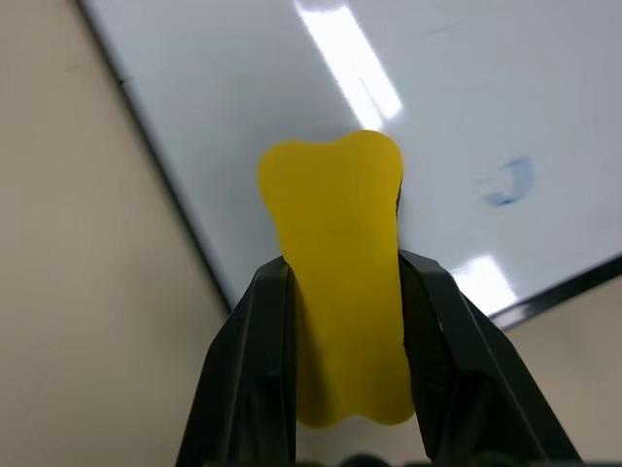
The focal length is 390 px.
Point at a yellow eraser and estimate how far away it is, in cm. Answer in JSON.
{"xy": [334, 272], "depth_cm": 8.5}
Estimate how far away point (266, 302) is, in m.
0.073
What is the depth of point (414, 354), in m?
0.078
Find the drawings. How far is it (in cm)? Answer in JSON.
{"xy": [507, 182], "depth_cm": 10.3}
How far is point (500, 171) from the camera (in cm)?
10.4
